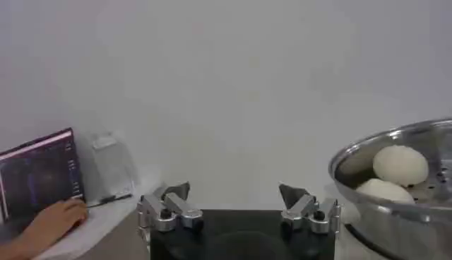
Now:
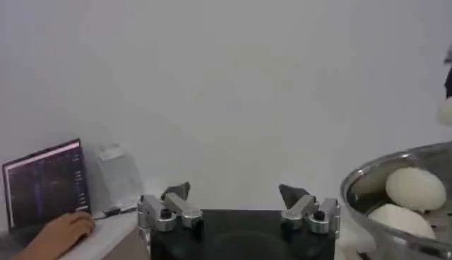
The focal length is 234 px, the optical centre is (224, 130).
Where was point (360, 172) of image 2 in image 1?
[348, 151]
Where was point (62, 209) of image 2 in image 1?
[56, 198]
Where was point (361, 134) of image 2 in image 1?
[351, 117]
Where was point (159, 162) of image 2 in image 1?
[152, 150]
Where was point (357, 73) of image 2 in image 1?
[347, 57]
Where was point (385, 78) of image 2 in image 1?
[374, 61]
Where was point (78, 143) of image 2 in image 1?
[70, 132]
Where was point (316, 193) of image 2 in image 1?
[307, 176]
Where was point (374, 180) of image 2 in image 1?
[361, 159]
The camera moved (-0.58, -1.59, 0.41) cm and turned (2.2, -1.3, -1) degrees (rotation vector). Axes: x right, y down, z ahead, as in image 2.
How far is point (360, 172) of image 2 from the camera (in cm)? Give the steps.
In image 1: (348, 151)
Lens distortion: small
Corrected for the turn = (348, 151) rotated by (-2.2, 1.3, 1) degrees = (355, 163)
Disparity in y = 163 − 172 = -9 px, too small to triangulate
Depth by eye ≈ 39.8 cm
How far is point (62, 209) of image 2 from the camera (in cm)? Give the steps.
In image 1: (56, 198)
Lens distortion: small
Corrected for the turn = (56, 198) rotated by (-2.2, 1.3, 1) degrees = (61, 204)
Disparity in y = 204 − 209 = -5 px, too small to triangulate
Depth by eye ≈ 74.6 cm
